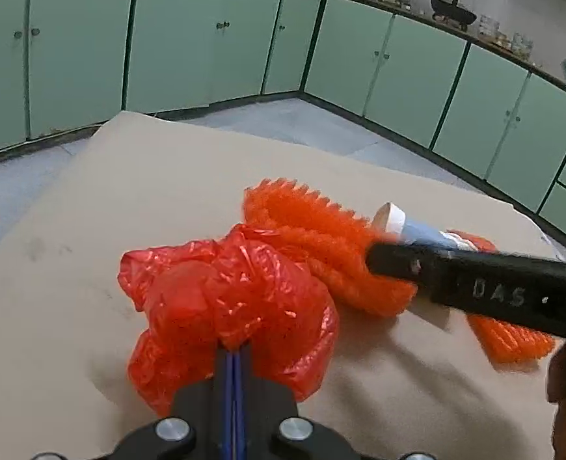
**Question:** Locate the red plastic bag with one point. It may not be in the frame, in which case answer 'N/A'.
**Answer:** (230, 310)

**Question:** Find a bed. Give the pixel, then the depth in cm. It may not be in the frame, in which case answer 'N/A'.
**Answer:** N/A

